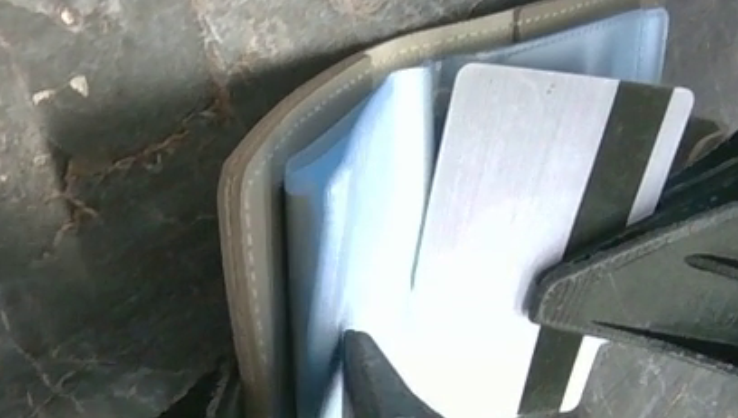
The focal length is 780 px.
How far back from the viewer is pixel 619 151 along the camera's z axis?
6.93 inches

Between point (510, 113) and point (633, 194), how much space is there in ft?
0.112

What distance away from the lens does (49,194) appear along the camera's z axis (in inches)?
4.64

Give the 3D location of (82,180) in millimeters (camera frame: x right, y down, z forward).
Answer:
(-46, -5, 121)

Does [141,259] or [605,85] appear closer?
[141,259]

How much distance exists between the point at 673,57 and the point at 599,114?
77 millimetres

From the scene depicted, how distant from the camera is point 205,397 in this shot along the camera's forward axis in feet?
0.344

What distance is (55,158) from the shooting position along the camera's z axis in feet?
0.385

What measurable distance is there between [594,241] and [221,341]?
0.291 ft

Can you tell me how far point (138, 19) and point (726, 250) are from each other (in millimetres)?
135

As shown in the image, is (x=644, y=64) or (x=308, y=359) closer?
(x=308, y=359)

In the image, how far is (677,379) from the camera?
0.293m

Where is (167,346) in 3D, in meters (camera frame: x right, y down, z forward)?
(-0.037, 0.025, 0.138)

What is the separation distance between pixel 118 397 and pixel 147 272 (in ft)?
0.076

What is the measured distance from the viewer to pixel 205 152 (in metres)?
0.136

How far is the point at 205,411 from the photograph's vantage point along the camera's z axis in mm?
100

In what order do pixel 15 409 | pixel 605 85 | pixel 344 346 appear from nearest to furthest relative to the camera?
pixel 15 409 < pixel 344 346 < pixel 605 85

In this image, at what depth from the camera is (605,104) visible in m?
0.174

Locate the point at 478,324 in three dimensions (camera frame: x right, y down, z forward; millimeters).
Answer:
(25, 27, 184)

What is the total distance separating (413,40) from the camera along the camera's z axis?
16.3 cm

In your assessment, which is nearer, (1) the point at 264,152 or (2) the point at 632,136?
(1) the point at 264,152

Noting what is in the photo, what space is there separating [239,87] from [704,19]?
16.7 cm

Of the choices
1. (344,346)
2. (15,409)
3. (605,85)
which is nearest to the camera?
(15,409)
